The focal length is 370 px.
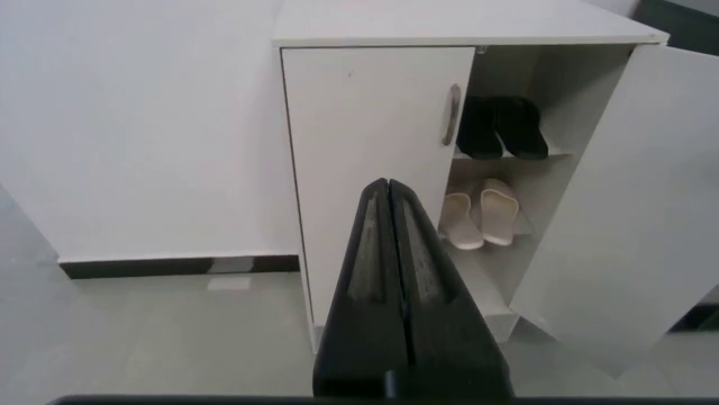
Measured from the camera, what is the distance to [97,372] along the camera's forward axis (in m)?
0.854

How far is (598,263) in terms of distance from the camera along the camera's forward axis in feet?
2.225

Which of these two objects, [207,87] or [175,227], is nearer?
[207,87]

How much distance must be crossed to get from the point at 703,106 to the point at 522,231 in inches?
14.38

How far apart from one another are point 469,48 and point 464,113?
23.6cm

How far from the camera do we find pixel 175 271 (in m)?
1.037

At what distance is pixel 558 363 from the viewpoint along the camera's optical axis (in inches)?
36.63

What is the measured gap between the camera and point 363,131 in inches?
20.90

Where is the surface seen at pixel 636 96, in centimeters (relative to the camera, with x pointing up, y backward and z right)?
(16.2, -53.0, 40.7)

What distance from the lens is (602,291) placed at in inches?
27.46

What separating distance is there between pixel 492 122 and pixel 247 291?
0.761 metres

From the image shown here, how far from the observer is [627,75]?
0.525 metres

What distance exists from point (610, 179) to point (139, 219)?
102.4 cm

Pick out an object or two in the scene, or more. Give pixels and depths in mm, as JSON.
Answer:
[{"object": "open door", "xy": [629, 203], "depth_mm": 596}]

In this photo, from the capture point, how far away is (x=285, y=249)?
1036mm

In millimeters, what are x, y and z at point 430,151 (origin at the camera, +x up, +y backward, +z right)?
(86, -565, 112)

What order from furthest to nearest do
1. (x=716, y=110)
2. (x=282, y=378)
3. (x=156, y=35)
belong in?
(x=282, y=378) → (x=156, y=35) → (x=716, y=110)
